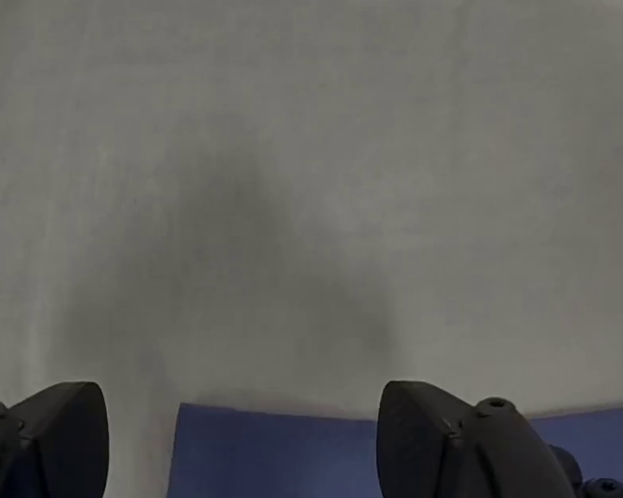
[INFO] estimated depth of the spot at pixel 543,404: 0.172 metres
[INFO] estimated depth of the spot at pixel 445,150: 0.232 metres
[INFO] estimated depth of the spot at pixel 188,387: 0.160 metres
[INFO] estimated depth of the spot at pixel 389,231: 0.203 metres
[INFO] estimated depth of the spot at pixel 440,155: 0.230 metres
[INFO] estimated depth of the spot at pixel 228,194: 0.204 metres
